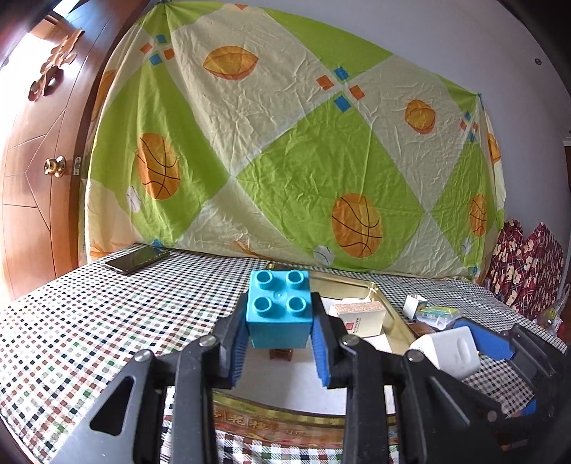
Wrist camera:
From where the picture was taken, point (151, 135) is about 419 millimetres away.
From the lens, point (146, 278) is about 334 millimetres away.
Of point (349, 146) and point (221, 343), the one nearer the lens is point (221, 343).
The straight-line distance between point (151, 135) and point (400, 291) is 724 millimetres.
